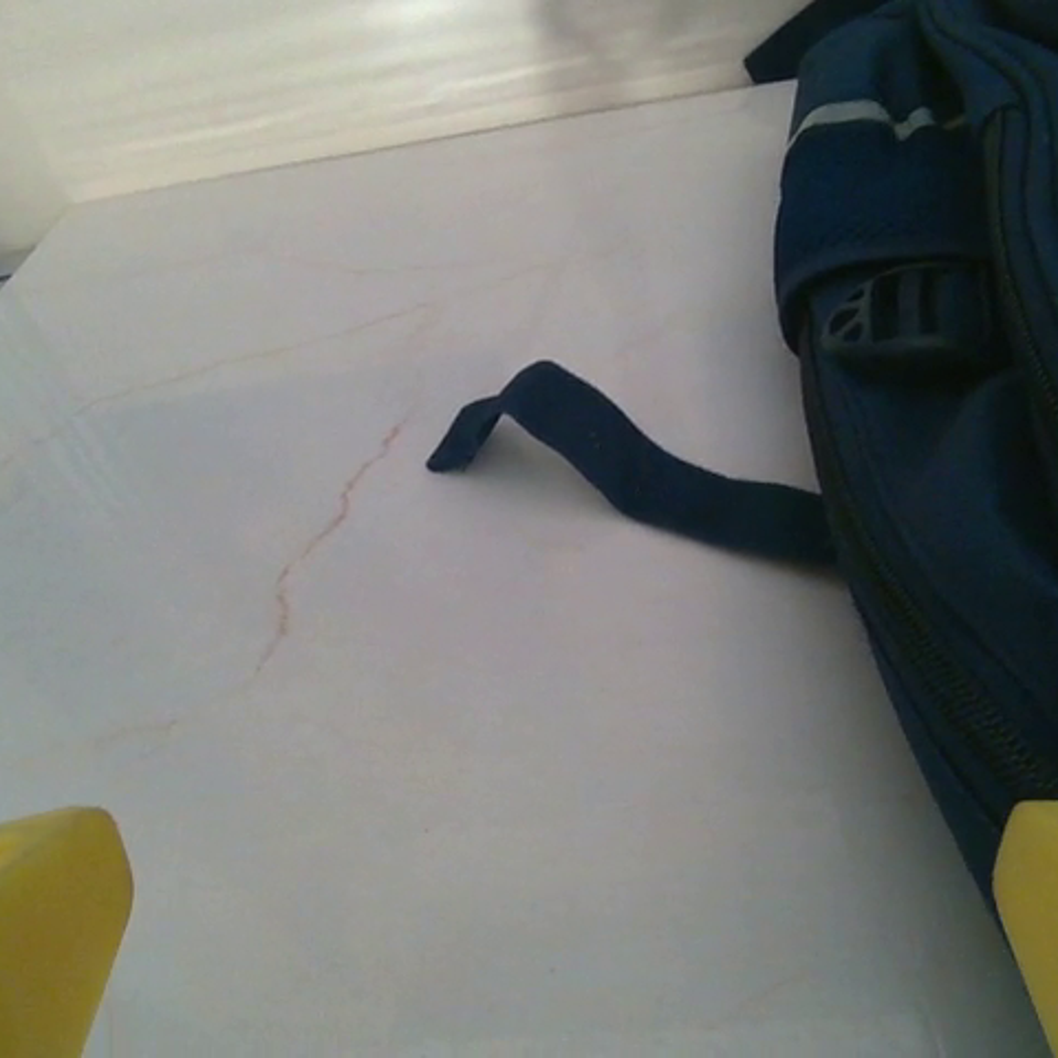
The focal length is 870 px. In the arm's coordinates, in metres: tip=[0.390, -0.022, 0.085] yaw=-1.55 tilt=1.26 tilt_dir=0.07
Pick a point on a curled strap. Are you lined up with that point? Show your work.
Curled strap: at (611, 452)
Going straight down, the gripper lands at: (622, 1047)
Offset right in the picture ≈ 0.007 m
Offset up in the picture ≈ 0.135 m
Picture right, in the arm's axes = (cos(yaw), sin(yaw)) = (cos(-1.55), sin(-1.55)) = (0.021, -1.000)
Picture up, in the arm's axes = (-sin(yaw), cos(yaw)) = (1.000, 0.021)
Move = offset right * picture right + offset up * picture up = 0.007 * (0.021, -1.000) + 0.135 * (1.000, 0.021) = (0.135, -0.004) m
Goal = tip + move = (0.390, -0.022) + (0.135, -0.004) = (0.525, -0.026) m
Distance to move = sqrt(0.135^2 + (-0.004)^2) = 0.135 m
Lined up (within 0.02 m)? 0.135 >= 0.02, so no
